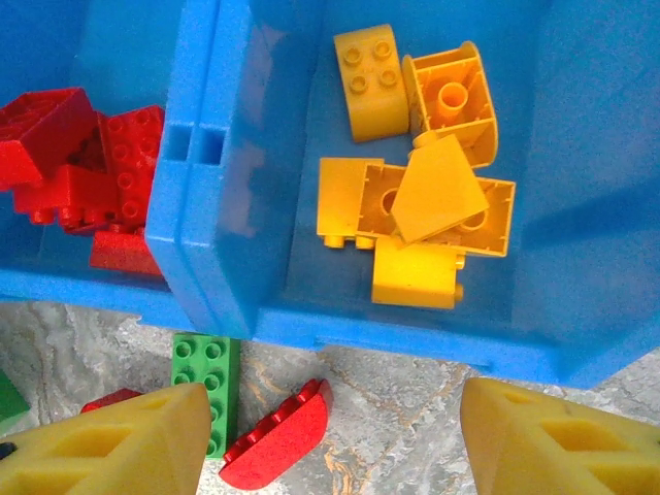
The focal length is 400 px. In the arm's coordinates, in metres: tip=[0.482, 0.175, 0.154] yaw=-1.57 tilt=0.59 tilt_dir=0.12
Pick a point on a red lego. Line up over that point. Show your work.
Red lego: pixel (290, 432)
Going straight down, the gripper lands at: (354, 345)
Error right in the picture: about -0.031 m
Error up in the picture: about -0.037 m
Picture right, in the arm's axes = (cos(yaw), sin(yaw)) = (cos(-1.57), sin(-1.57)) = (0.001, -1.000)
Picture up, in the arm's axes = (-sin(yaw), cos(yaw)) = (1.000, 0.001)
Move = error right * picture right + error up * picture up = -0.031 * (0.001, -1.000) + (-0.037) * (1.000, 0.001) = (-0.037, 0.031) m
New position = tip + move = (0.482, 0.175) + (-0.037, 0.031) = (0.445, 0.206) m
Distance to move = sqrt((-0.037)^2 + 0.031^2) = 0.048 m
Already lined up (within 0.02 m)? 0.048 >= 0.02, so no
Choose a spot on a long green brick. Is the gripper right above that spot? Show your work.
Long green brick: pixel (204, 360)
Going straight down, the gripper lands at: (354, 345)
Error right in the picture: about -0.078 m
Error up in the picture: about -0.005 m
Picture right, in the arm's axes = (cos(yaw), sin(yaw)) = (cos(-1.57), sin(-1.57)) = (0.001, -1.000)
Picture up, in the arm's axes = (-sin(yaw), cos(yaw)) = (1.000, 0.001)
Move = error right * picture right + error up * picture up = -0.078 * (0.001, -1.000) + (-0.005) * (1.000, 0.001) = (-0.005, 0.078) m
New position = tip + move = (0.482, 0.175) + (-0.005, 0.078) = (0.477, 0.253) m
Distance to move = sqrt((-0.005)^2 + 0.078^2) = 0.078 m
Lined up (within 0.02 m)? 0.078 >= 0.02, so no
